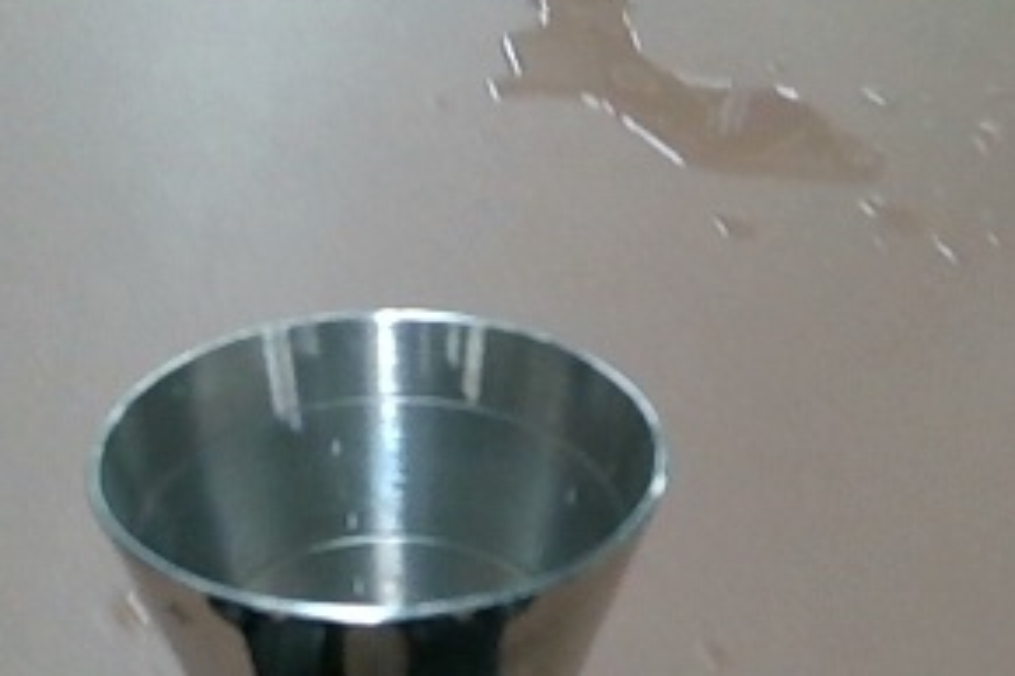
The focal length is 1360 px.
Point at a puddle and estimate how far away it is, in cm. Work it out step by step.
Position in the image: (582, 54)
Edge pixels: (528, 28), (879, 159)
Size in the image = sqrt((879 - 528)^2 + (159 - 28)^2) = 375 px
Physical size: about 13.0 cm
Depth = focal length * physical size / size in the image = 1360 * 13.0 / 375 = 47.1 cm
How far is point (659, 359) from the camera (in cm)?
34.2
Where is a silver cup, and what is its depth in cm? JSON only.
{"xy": [372, 516], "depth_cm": 13.7}
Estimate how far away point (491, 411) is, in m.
0.13
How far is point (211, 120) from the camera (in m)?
0.41
